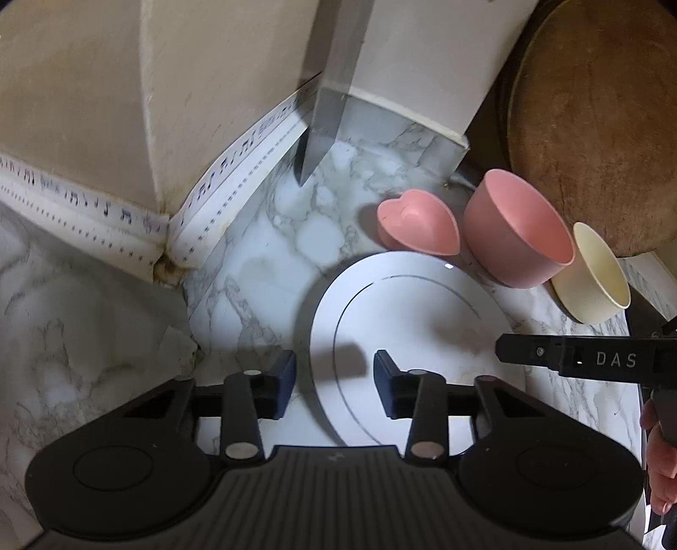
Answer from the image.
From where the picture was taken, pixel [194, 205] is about 0.132m away.
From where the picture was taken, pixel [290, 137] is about 0.195m away.
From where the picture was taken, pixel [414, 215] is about 0.261m away.
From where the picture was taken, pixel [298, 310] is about 0.192m away.
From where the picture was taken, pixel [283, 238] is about 0.219m away.
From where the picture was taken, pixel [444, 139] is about 0.277m away.
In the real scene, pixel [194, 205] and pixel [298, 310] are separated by 0.090m, point to point.
